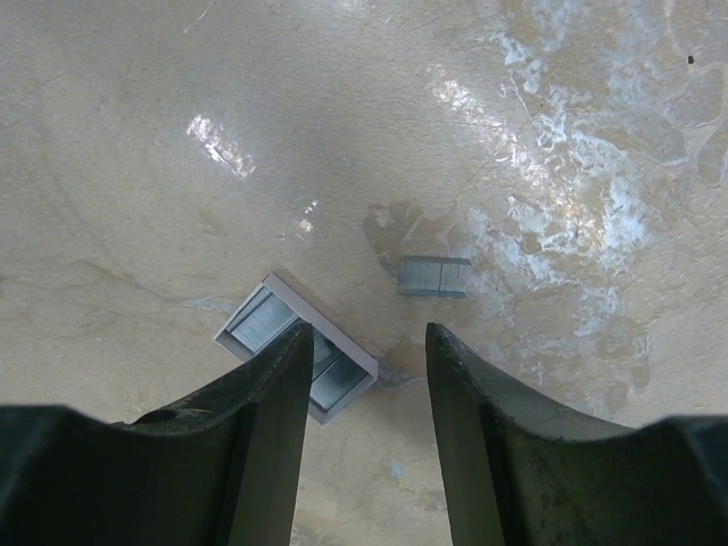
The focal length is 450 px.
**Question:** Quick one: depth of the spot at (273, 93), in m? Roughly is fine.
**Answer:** Approximately 0.15 m.

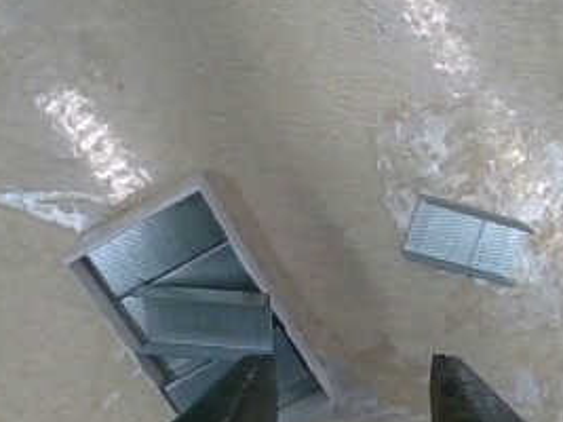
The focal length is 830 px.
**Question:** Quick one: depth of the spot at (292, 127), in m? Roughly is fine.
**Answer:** Approximately 0.17 m.

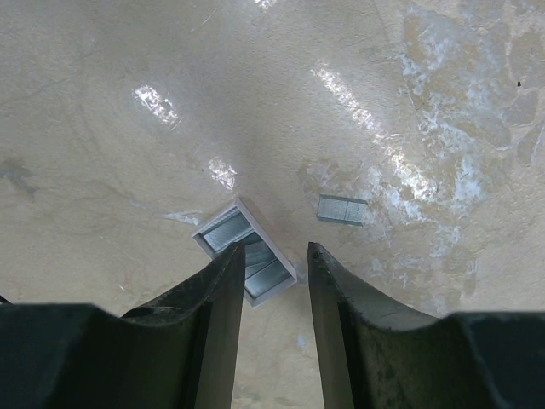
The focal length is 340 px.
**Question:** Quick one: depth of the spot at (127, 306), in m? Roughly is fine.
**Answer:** Approximately 0.20 m.

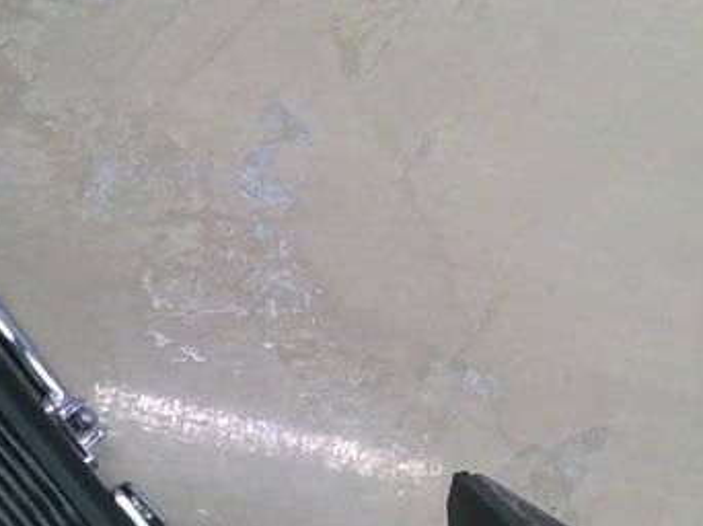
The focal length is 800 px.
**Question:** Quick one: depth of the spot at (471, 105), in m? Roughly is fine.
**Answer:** Approximately 0.48 m.

